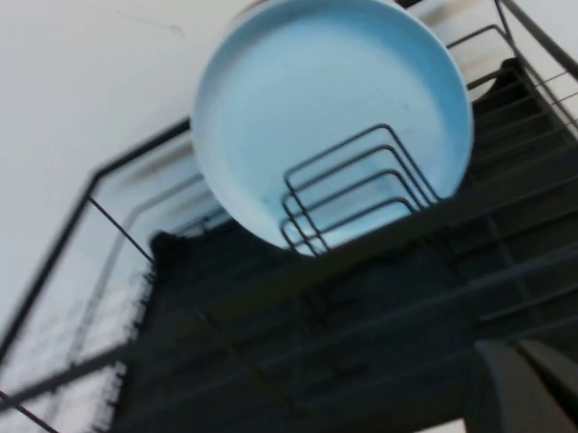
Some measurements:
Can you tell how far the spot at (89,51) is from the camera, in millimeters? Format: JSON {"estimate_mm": 555}
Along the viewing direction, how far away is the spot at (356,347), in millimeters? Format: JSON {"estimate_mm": 358}
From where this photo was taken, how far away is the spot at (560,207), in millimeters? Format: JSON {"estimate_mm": 365}
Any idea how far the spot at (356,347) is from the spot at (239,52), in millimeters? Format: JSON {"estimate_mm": 223}
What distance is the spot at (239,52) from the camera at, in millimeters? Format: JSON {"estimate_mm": 419}
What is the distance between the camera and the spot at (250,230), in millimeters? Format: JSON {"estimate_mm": 453}
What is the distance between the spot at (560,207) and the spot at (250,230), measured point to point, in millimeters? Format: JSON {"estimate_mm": 217}
